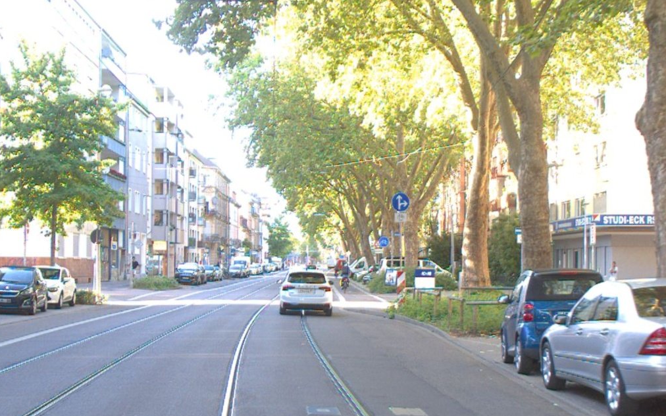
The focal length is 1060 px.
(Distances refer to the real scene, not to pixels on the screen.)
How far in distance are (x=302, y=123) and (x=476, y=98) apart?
19.3 meters

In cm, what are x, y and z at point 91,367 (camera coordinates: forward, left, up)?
(1609, 370, -233)

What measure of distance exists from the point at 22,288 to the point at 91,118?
14.0 m

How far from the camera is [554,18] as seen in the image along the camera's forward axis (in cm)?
1805

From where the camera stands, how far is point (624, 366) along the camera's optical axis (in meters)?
11.2

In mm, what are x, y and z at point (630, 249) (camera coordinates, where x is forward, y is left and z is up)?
(59204, -16498, -2211)

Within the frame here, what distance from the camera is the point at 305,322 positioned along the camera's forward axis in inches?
1168

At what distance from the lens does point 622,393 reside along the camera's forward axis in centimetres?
1136

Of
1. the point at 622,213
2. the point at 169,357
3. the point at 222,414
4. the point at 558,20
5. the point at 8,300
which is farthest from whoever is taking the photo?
the point at 622,213

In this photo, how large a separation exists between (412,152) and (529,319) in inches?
2165

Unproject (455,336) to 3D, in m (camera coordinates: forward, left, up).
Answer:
(24.82, -2.87, -2.87)

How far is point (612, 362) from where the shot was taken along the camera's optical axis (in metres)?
11.9

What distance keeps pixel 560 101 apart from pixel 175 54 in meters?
25.9

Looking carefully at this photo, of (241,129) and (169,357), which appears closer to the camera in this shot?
(169,357)

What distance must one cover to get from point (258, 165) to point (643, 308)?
65528mm

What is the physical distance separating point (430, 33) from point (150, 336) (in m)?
18.1

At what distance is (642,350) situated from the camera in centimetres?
1088

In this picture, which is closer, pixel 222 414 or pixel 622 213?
pixel 222 414

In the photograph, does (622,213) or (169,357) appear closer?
(169,357)

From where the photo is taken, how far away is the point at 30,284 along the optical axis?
3349 centimetres

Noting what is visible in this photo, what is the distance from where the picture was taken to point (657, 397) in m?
11.4

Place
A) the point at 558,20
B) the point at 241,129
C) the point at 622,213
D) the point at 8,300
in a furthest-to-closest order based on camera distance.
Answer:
1. the point at 241,129
2. the point at 622,213
3. the point at 8,300
4. the point at 558,20

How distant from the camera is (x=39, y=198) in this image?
144ft
